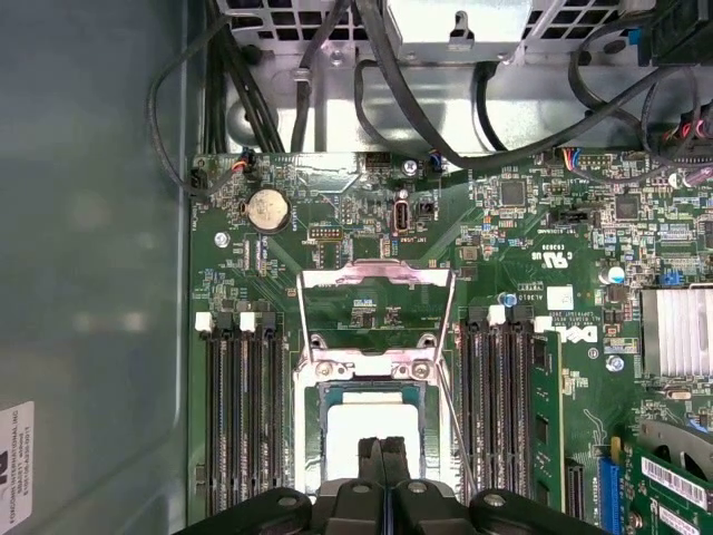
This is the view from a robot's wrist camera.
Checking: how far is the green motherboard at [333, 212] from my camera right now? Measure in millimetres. Approximately 223 mm.
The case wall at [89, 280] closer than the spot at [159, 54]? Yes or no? Yes.
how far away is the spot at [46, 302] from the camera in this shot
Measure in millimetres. Approximately 121 mm.
